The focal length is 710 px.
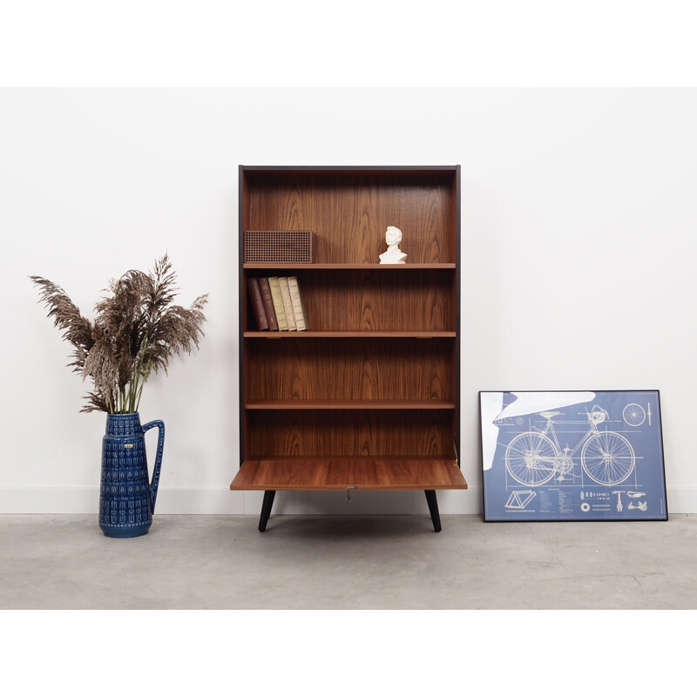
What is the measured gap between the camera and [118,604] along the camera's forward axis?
2.87 meters

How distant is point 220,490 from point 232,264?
4.35ft

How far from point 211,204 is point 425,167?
1.26 metres

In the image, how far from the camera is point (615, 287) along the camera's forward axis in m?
4.14

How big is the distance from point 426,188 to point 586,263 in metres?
1.04

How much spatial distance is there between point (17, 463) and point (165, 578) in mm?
1591

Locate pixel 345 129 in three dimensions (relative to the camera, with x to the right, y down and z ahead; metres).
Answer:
(-0.02, -1.26, 4.06)

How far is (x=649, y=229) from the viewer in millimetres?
4117

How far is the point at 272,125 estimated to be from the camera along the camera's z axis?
407cm

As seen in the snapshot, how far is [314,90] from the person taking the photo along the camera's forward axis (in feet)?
13.3

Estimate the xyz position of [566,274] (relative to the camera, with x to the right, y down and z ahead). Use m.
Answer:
(1.27, -0.44, 4.12)

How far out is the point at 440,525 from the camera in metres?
3.84

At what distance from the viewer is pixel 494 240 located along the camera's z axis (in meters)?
4.10

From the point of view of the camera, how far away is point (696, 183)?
411 centimetres

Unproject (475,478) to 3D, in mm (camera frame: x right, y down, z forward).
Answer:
(745, 765, 4148)

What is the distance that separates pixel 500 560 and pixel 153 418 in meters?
2.12

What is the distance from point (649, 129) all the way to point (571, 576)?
258 cm

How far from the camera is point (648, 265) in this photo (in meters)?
4.13
